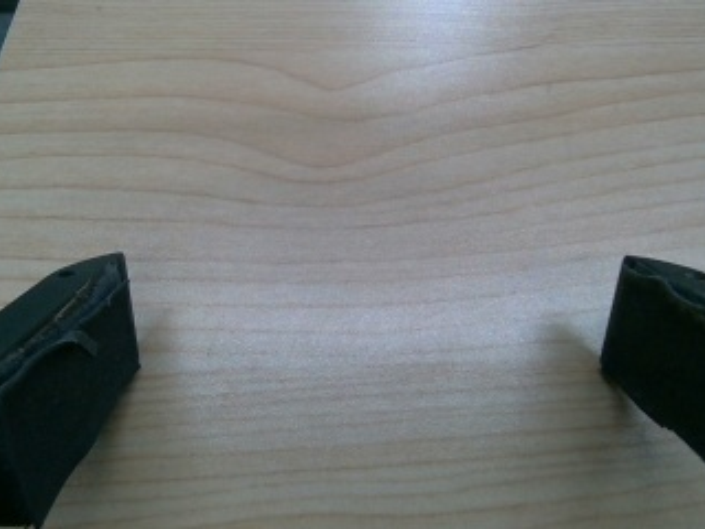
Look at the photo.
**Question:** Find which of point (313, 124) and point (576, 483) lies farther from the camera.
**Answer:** point (313, 124)

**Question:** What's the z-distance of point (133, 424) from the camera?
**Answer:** approx. 3.5 inches

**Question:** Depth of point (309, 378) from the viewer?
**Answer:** approx. 3.8 inches

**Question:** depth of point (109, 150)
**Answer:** approx. 4.5 inches

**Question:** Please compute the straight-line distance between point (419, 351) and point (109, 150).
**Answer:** approx. 3.5 inches

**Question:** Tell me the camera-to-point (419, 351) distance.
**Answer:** approx. 3.9 inches

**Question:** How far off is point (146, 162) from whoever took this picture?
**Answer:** approx. 4.5 inches

